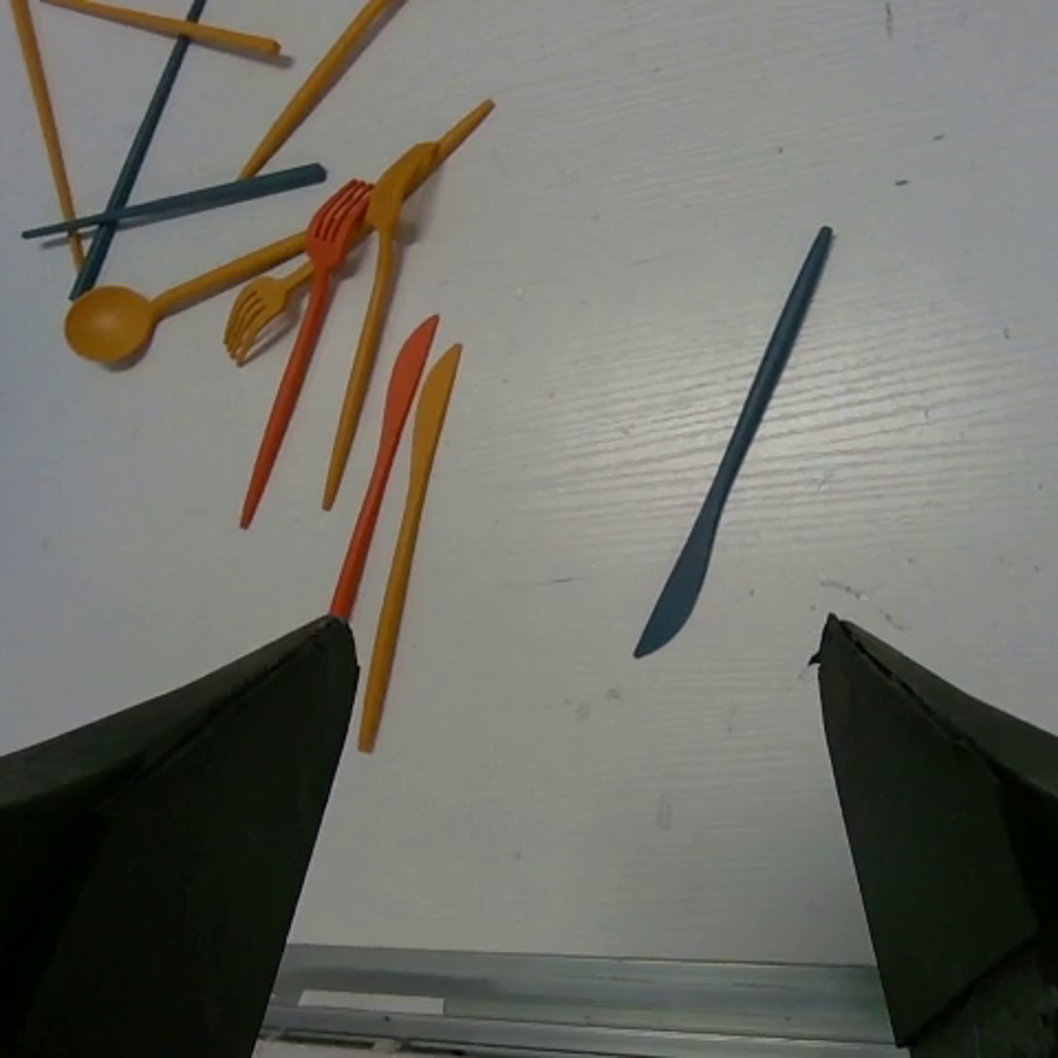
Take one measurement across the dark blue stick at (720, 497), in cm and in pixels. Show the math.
Actual size ≈ 17.7 cm
Opposite edges: (656, 648), (830, 244)
Size in the image = sqrt((830 - 656)^2 + (648 - 244)^2) = 440 px
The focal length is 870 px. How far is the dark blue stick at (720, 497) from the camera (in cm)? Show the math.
Distance from the camera = focal length * actual size / size in the image = 870 * 17.7 / 440 = 35.0 cm
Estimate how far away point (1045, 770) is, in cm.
8.3
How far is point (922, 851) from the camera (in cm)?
9.9
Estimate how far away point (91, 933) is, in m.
0.076
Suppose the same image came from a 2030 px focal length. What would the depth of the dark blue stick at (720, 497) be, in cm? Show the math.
Distance from the camera = focal length * actual size / size in the image = 2030 * 17.7 / 440 = 81.7 cm
